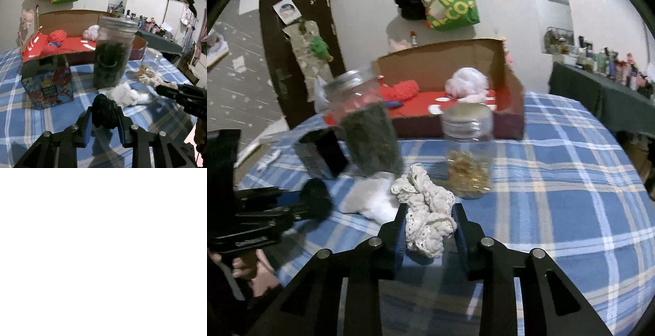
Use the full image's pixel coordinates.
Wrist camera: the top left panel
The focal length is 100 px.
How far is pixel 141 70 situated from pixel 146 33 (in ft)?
2.959

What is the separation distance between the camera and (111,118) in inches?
3.82

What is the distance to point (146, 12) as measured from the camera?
4.000 ft

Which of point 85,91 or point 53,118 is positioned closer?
point 53,118

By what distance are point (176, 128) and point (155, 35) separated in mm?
1274

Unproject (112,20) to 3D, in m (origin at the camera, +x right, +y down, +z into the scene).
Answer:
(0.011, -0.078, 0.097)

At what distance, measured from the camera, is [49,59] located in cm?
11.8

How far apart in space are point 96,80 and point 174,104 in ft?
0.619

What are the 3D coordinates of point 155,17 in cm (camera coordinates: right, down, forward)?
(102.5, -133.5, 133.2)

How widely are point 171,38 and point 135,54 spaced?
1697mm

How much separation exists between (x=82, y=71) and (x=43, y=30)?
31.7cm

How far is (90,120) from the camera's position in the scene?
9.6 centimetres

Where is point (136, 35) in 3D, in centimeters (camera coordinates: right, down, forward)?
(11.8, -17.6, 29.7)

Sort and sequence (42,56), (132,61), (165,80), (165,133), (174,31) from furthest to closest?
(174,31) → (132,61) → (165,80) → (42,56) → (165,133)

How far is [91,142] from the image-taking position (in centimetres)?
10.6

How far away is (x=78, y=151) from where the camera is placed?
94 millimetres

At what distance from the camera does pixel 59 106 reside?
5.46 inches

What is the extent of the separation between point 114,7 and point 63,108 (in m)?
4.529

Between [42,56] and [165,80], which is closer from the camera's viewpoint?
[42,56]

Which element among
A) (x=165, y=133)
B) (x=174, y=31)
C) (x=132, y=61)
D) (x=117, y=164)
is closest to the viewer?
(x=165, y=133)

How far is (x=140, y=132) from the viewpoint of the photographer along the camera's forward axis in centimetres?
6.7

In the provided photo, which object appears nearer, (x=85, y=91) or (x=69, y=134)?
(x=69, y=134)

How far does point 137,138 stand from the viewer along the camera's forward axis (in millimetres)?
62
